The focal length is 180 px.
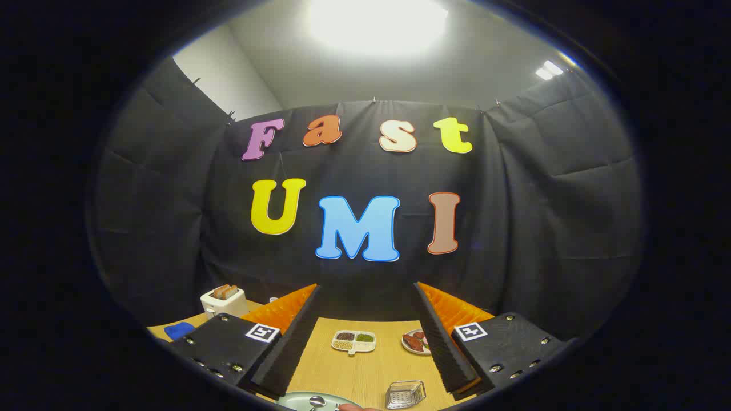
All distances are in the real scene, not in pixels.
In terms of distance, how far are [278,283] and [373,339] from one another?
17.75 inches

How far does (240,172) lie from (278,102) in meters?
1.03

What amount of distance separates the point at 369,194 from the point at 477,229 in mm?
456

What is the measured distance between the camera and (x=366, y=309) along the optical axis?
0.62 m

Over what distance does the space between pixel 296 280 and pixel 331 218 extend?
32.4cm

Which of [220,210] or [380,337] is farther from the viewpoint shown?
[220,210]

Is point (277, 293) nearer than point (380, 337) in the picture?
No

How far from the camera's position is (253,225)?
64.4cm

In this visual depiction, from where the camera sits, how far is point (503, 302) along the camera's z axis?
22.45 inches

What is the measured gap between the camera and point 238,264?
630mm

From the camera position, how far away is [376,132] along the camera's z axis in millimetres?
677

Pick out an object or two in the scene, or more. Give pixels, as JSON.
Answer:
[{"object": "plate", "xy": [297, 401]}, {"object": "worktop", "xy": [365, 371]}]

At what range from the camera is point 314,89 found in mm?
1107

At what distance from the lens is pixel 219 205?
652 millimetres

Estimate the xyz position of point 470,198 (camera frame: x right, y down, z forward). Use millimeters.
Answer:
(394, -45, 654)

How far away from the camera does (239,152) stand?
2.221 feet

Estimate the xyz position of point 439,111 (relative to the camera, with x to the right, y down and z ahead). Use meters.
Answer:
(0.316, -0.510, 0.691)

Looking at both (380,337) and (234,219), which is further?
(234,219)
